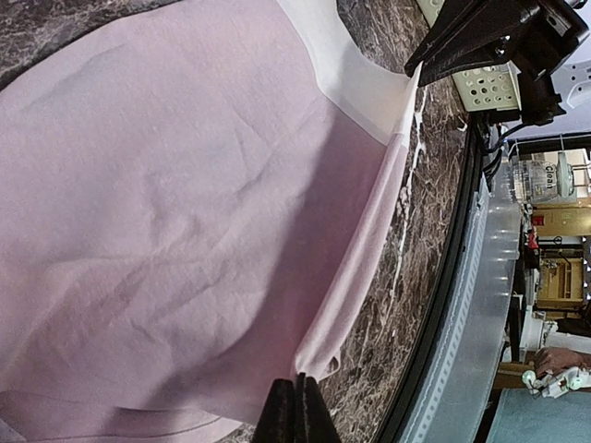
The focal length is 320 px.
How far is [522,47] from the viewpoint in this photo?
141 millimetres

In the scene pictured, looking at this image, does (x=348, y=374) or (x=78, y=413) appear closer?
(x=78, y=413)

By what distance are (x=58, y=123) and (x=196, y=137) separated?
0.172 feet

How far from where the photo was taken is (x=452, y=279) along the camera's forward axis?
0.305 metres

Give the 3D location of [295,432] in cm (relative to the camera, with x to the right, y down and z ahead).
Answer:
(0.2, 5.2, 6.6)

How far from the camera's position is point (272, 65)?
140 millimetres

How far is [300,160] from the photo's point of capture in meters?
0.147

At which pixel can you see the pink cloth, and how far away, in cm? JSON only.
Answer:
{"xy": [186, 204], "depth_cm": 10.9}

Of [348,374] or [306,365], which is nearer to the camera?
[306,365]

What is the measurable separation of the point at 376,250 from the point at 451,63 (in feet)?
0.390

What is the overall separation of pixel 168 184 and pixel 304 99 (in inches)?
3.26

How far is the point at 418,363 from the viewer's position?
25.1cm

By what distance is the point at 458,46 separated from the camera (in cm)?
13.8

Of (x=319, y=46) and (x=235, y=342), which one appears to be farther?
(x=319, y=46)

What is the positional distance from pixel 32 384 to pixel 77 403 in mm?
17

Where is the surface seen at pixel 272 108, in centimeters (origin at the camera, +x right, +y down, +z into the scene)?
(-0.7, -5.2, 13.8)

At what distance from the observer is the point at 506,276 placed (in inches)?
22.85

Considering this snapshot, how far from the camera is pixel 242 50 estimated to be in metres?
0.130
